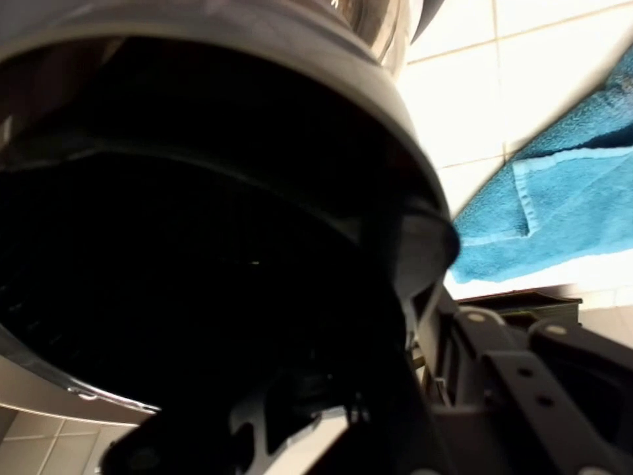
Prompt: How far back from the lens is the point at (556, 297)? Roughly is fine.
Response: 566 mm

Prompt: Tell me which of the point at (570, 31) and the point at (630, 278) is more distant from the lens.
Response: the point at (630, 278)

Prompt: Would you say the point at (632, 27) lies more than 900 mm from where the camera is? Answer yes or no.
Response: no

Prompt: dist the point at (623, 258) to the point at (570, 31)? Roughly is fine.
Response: 277 mm

